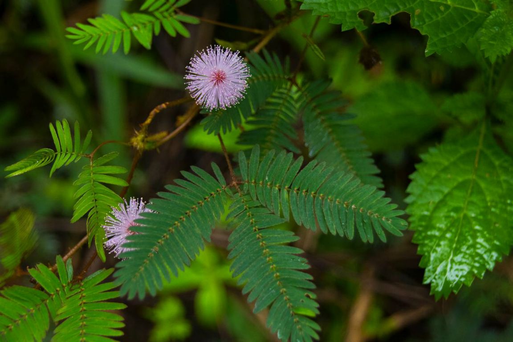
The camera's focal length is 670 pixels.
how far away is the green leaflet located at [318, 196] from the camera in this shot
19.4 centimeters.

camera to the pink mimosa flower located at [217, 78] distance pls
20.1 centimeters.

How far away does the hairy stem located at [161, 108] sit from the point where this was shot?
21.7 centimeters.

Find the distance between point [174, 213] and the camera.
18.7 centimeters.

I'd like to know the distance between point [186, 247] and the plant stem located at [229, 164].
3.2 centimeters.

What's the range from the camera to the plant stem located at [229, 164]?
20.3 centimeters.

